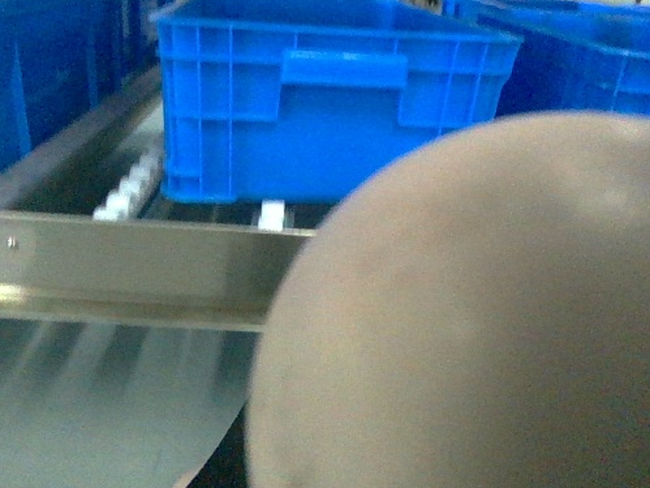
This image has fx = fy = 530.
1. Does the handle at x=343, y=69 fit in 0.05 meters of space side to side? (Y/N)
Y
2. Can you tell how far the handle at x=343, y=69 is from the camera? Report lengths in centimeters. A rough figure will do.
About 44 centimeters.
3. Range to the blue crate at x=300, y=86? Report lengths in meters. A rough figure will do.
That's 0.45 meters.
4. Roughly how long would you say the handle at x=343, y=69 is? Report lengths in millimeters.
106 millimeters, roughly.
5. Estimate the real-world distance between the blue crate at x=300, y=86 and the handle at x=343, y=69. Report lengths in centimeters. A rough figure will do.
That's roughly 4 centimeters.
